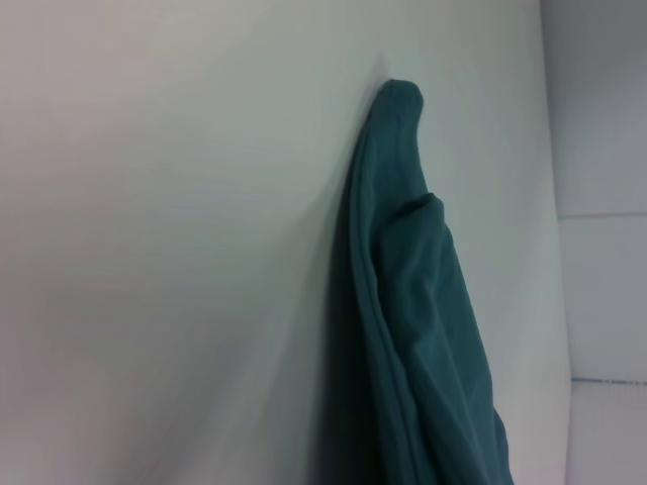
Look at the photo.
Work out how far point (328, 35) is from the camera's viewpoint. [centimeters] 22.8
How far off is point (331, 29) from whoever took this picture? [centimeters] 23.1
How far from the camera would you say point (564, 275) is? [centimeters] 103.7
